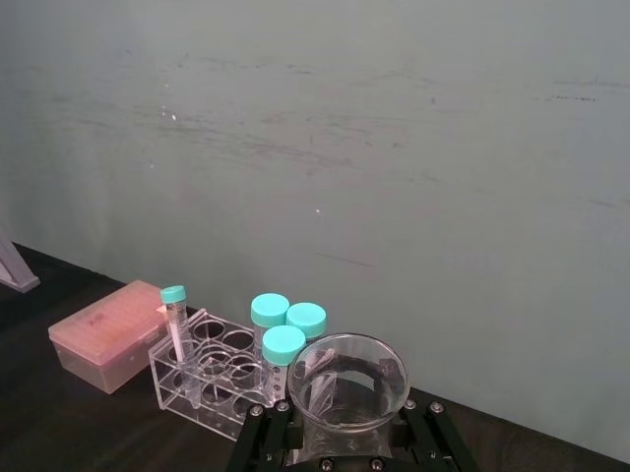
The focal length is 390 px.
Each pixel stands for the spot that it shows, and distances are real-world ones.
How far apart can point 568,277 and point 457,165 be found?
231 millimetres

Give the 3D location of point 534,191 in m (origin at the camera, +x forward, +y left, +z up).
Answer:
(0.538, -0.307, 0.063)

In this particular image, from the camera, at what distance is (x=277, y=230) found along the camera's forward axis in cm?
75.8

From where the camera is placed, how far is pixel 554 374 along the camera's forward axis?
628mm

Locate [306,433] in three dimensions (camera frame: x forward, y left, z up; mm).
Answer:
(130, 3, -66)

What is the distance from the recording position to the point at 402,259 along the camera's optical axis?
0.665 m

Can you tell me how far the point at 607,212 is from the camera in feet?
1.675

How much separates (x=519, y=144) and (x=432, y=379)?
0.453m

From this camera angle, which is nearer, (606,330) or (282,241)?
(606,330)

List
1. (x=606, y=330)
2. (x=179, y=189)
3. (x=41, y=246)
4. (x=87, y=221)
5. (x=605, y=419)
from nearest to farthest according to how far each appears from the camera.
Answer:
(x=606, y=330)
(x=605, y=419)
(x=179, y=189)
(x=87, y=221)
(x=41, y=246)

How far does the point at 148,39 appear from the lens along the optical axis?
0.717 meters

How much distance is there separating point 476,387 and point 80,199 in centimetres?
102.2

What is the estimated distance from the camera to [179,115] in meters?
0.754

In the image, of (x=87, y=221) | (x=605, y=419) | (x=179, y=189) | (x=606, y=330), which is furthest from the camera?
(x=87, y=221)

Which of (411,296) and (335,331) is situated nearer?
(411,296)

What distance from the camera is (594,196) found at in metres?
0.510

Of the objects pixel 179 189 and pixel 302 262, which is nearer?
pixel 302 262

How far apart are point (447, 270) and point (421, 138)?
0.221 m

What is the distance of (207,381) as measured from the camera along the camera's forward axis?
12.90 inches

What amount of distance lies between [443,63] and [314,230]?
0.346 metres

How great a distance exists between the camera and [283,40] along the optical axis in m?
0.608

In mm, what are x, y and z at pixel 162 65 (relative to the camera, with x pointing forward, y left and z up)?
(725, 285, 323)

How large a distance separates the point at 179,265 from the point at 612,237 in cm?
83.4
